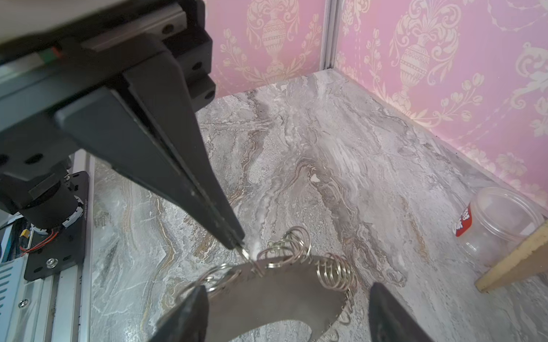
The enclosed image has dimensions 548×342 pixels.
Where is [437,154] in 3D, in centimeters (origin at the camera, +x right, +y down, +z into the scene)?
(36.5, -3.4, 52.6)

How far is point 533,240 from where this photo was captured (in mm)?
259

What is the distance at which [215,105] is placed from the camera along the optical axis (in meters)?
0.69

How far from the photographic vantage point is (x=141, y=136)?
95mm

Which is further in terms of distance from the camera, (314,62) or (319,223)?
(314,62)

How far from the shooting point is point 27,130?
86 mm

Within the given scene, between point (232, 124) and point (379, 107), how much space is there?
1.317 feet

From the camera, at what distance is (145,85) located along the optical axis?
95mm

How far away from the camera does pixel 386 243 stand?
39.6 cm

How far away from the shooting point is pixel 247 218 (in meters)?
0.44

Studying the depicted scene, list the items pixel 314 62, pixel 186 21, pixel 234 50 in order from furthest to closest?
pixel 314 62, pixel 234 50, pixel 186 21

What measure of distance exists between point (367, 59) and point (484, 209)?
1.731ft

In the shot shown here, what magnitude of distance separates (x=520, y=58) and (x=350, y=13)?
465mm

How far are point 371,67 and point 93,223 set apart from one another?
0.76 m

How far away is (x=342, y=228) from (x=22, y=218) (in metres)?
0.56

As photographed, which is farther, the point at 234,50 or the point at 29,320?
the point at 234,50

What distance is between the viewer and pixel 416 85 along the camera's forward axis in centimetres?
59.9

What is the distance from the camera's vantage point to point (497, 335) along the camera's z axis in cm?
30.8

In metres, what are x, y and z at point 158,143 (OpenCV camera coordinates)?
(-0.045, -0.010, 0.100)

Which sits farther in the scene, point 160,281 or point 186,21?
point 160,281

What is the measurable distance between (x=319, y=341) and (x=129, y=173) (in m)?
0.32

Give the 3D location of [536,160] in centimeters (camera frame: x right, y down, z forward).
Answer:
(48.6, -1.8, 42.7)

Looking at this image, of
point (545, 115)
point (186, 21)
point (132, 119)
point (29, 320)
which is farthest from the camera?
point (545, 115)
